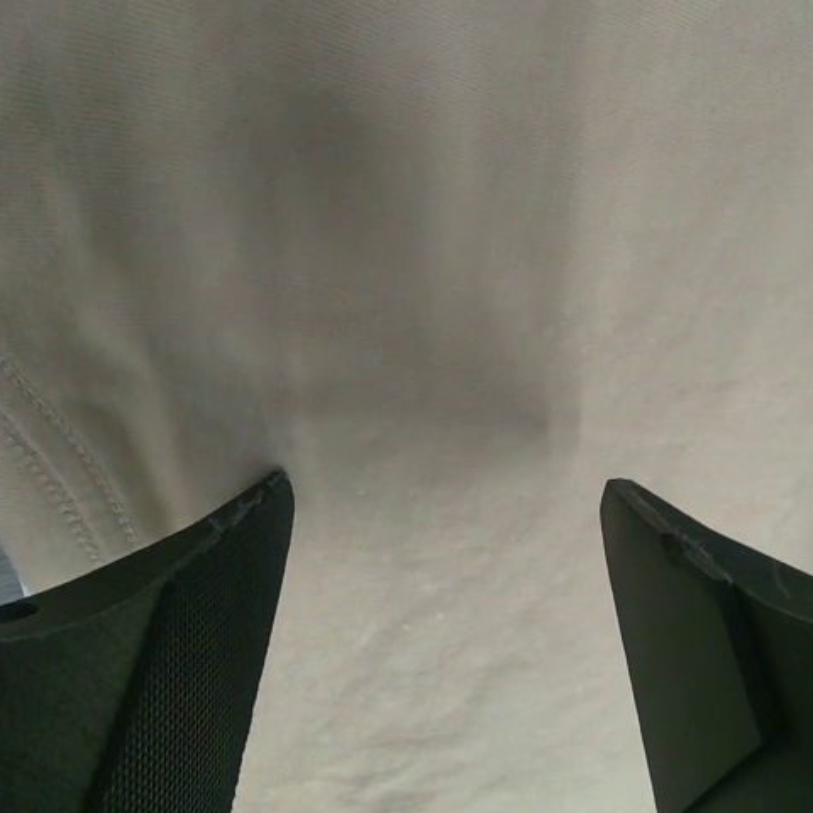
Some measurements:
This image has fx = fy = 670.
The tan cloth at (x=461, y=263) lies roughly 50mm from the fingertips.
